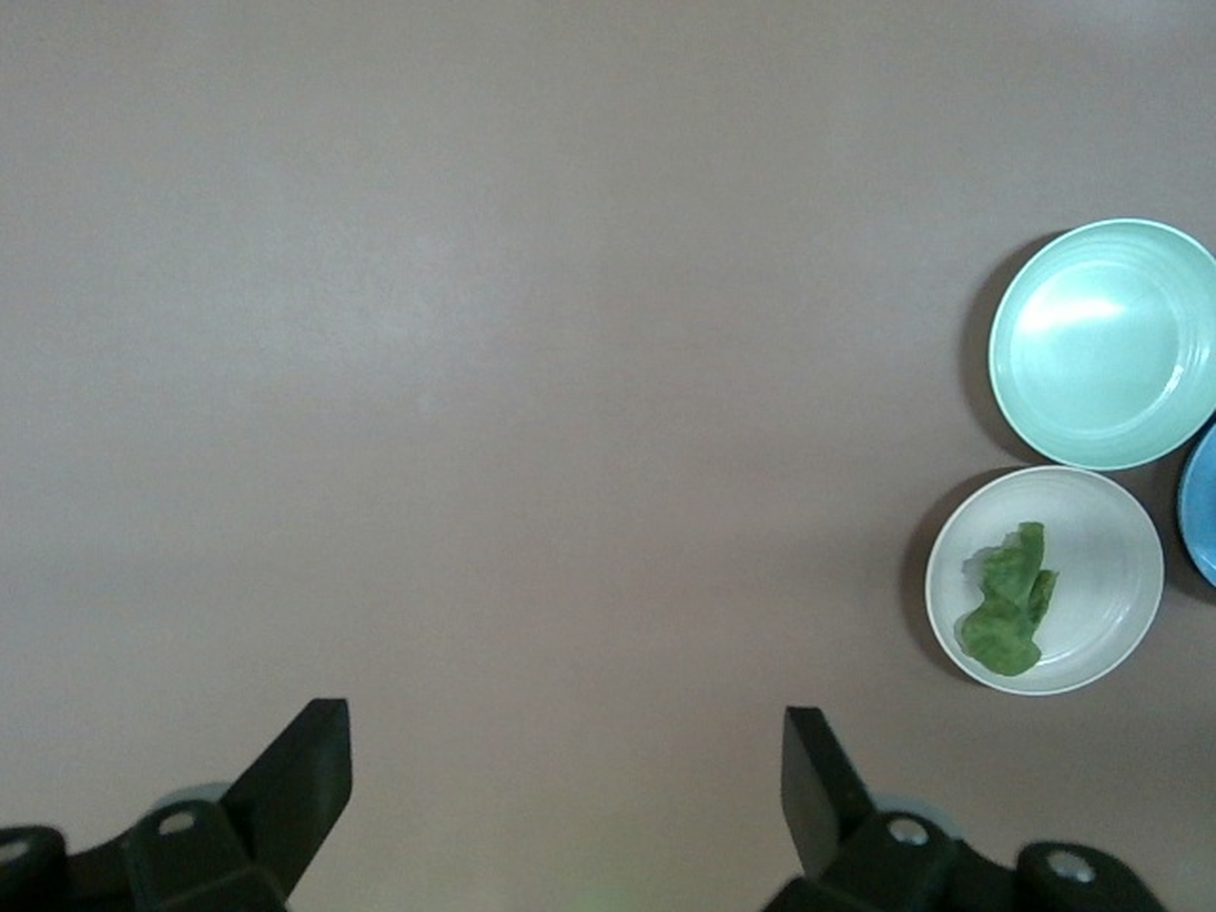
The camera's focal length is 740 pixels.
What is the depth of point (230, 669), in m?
0.65
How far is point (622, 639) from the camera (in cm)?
64.4
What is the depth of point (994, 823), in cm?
66.5
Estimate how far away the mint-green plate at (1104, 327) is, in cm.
59.0
